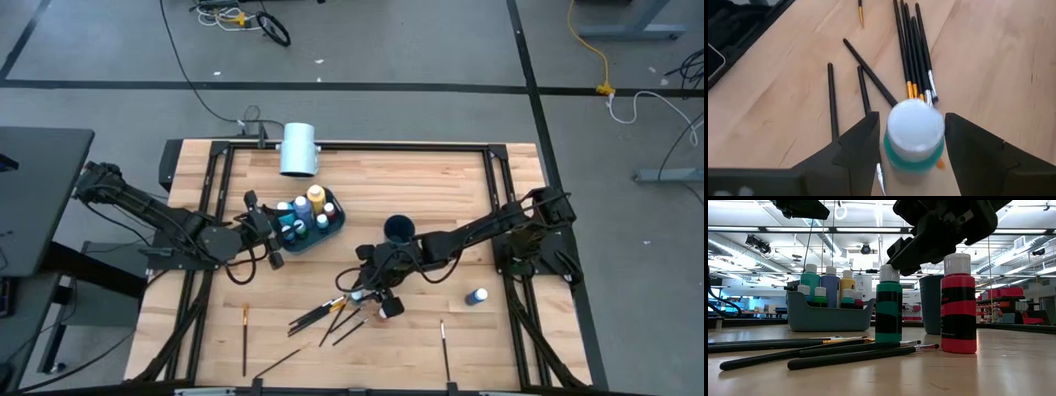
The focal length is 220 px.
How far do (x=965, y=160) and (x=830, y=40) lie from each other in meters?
0.219

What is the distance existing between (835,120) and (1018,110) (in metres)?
0.172

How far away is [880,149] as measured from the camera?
0.636 ft

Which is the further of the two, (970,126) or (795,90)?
(795,90)

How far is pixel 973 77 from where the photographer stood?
0.720 feet

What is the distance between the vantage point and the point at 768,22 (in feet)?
0.918

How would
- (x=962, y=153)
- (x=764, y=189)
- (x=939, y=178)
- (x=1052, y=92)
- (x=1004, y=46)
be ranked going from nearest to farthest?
(x=764, y=189), (x=962, y=153), (x=939, y=178), (x=1052, y=92), (x=1004, y=46)

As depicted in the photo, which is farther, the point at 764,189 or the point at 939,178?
the point at 939,178

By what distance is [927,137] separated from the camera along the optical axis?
91 mm

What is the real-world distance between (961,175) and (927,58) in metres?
0.163

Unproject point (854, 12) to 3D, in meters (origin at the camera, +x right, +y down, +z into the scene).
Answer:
(-0.034, -0.108, 0.278)

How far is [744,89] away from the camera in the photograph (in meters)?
0.237

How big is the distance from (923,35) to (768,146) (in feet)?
0.631

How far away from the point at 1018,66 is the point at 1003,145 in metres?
0.189

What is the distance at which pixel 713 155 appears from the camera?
20.7 cm

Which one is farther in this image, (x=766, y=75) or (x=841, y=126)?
(x=766, y=75)

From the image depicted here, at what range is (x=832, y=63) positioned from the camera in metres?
0.243

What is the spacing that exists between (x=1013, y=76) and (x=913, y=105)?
0.565ft

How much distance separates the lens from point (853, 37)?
25.8cm

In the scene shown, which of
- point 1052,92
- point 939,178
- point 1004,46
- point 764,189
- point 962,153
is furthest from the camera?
point 1004,46

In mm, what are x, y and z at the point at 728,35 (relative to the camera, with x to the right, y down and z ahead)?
(-165, -67, 246)

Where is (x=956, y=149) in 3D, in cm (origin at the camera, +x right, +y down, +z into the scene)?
(3.1, 2.1, 8.9)

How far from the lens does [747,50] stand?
0.262 meters
